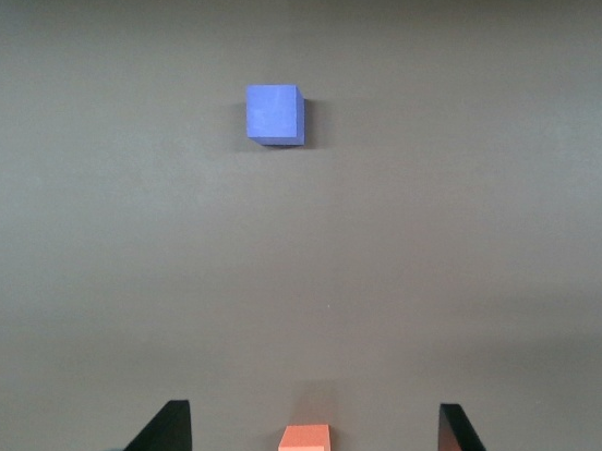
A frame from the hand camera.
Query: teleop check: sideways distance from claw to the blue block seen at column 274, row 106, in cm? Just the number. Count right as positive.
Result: -7.1
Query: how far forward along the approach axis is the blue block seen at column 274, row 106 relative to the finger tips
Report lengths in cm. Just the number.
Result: 35.9
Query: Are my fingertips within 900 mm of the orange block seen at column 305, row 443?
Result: Yes.
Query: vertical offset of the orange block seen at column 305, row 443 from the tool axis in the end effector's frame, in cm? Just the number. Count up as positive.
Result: -23.3
